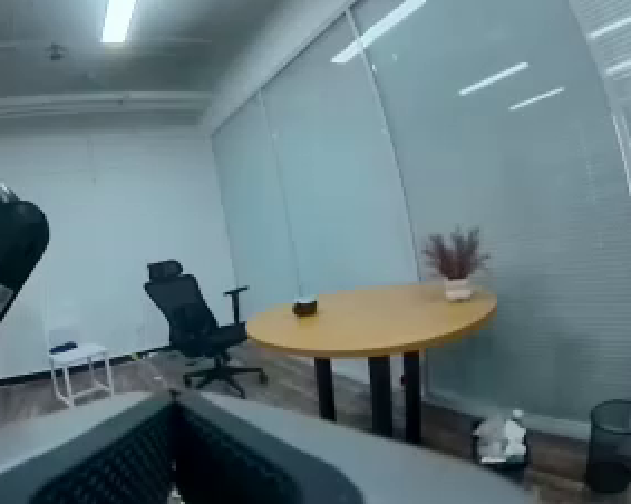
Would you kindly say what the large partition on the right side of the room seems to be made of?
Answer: Glass panels
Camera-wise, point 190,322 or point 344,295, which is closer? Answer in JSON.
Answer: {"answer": "point 344,295"}
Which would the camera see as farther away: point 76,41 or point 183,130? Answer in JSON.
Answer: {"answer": "point 183,130"}
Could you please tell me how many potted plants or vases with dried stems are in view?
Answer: Just one
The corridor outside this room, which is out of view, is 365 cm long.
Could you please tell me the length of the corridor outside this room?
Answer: The corridor outside this room is 365 cm long.
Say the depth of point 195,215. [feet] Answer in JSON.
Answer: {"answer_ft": 11.1}
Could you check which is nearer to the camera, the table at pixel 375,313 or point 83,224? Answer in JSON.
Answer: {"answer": "table at pixel 375,313"}
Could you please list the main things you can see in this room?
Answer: I can see a round wooden-topped table, a vase of reddish stems, a small dark object on the table, a black office chair, a white chair or stool, two bins, and glass panels.
